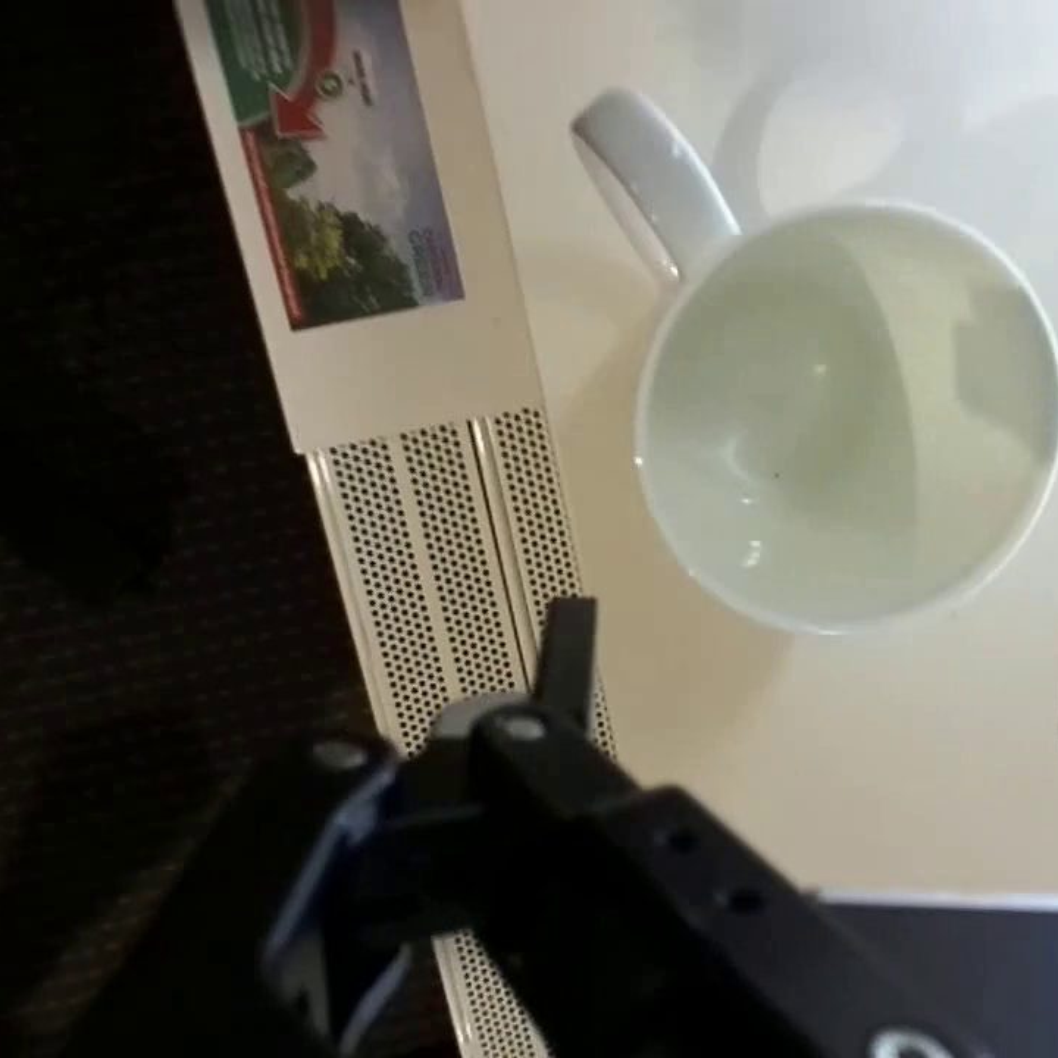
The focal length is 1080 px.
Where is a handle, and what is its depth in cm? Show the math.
Position in the image: (625, 130)
Edge pixels: (597, 97), (704, 258)
Apparent size = √((704 - 597)² + (258 - 97)²) = 193 px
Physical size ≈ 4.0 cm
Distance = focal length × physical size / apparent size = 1080 × 4.0 / 193 = 22.4 cm
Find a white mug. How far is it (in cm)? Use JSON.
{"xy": [853, 376], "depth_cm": 31.0}
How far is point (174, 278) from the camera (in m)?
1.050
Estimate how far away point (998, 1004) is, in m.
0.083
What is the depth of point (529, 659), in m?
0.522
